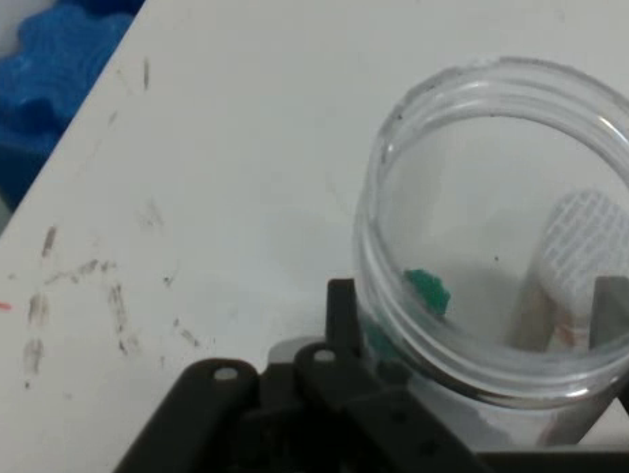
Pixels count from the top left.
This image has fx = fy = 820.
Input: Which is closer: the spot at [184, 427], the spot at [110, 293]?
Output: the spot at [184, 427]
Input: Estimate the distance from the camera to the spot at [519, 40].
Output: 622 mm
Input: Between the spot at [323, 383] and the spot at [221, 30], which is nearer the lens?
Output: the spot at [323, 383]
